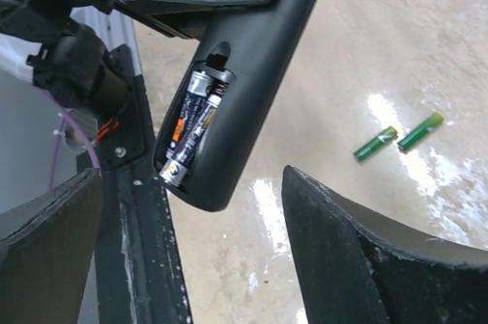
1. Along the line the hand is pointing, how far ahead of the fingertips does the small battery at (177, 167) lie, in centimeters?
Around 1.1 cm forward.
